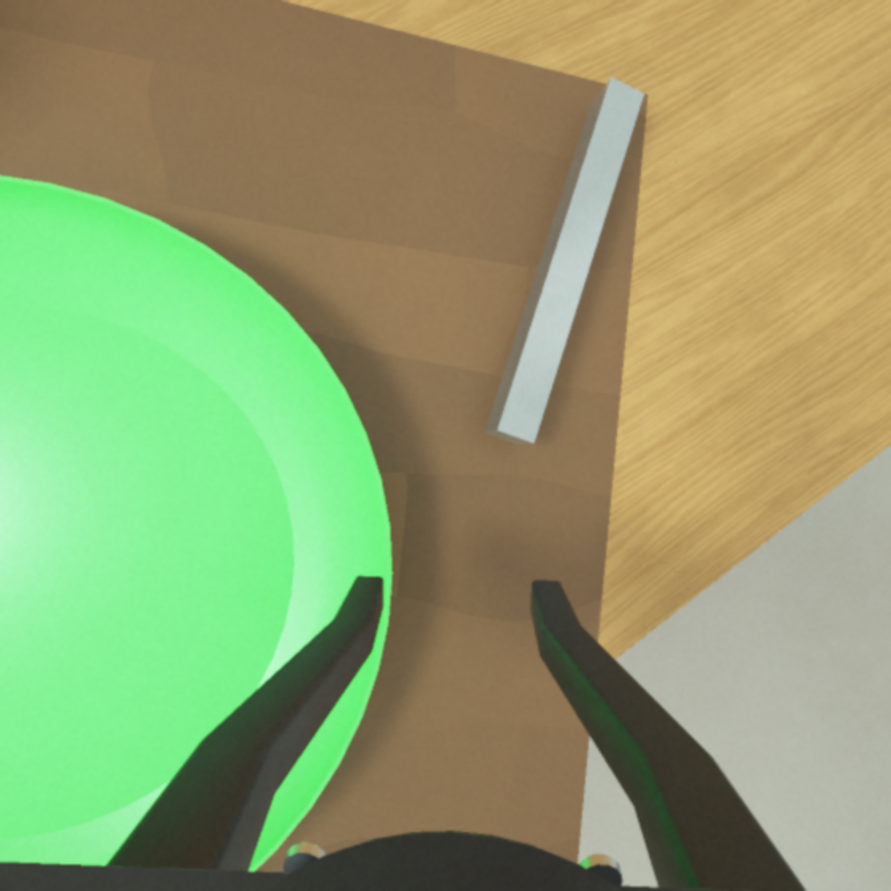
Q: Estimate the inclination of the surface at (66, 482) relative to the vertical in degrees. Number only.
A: 90
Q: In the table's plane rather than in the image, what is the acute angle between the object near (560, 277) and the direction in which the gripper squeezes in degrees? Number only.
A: 73
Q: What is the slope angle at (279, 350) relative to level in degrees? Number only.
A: 39
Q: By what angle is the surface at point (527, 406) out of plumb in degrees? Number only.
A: 90
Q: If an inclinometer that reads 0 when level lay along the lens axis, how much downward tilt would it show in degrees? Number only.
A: 78
